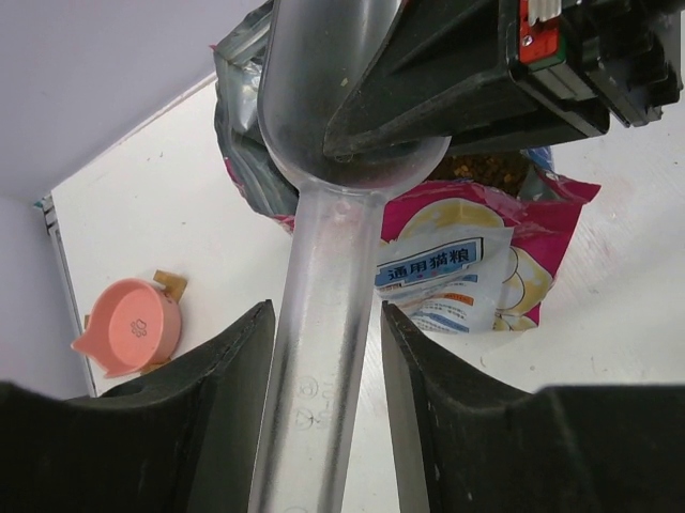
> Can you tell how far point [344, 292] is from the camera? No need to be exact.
13 cm.
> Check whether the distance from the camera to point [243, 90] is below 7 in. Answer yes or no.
No.
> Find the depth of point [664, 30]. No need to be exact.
11 cm.
